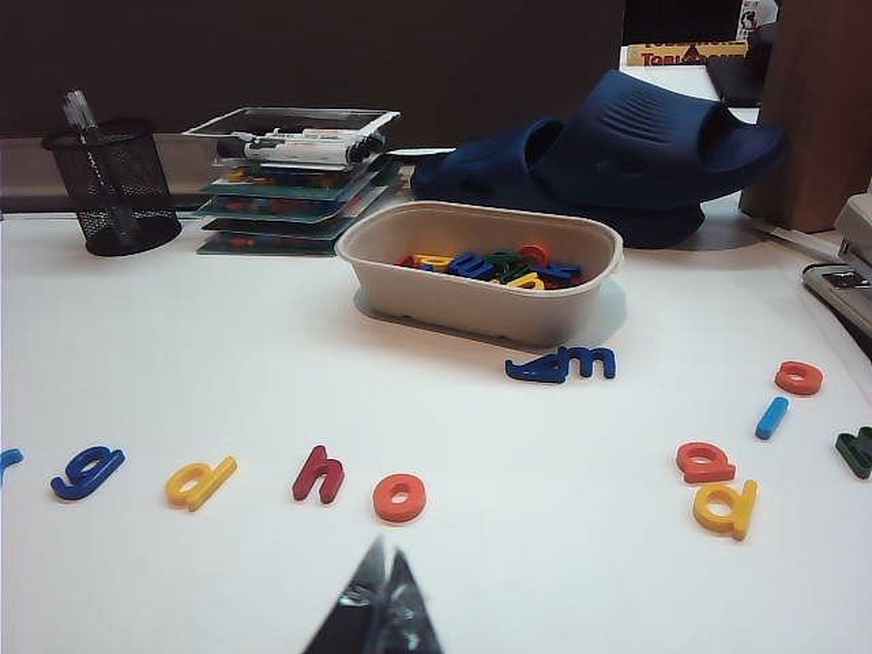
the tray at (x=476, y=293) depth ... 37 centimetres
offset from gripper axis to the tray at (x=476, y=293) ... 2 centimetres to the right and 10 centimetres down
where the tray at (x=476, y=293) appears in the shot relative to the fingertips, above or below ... above
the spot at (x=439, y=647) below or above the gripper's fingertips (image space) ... below
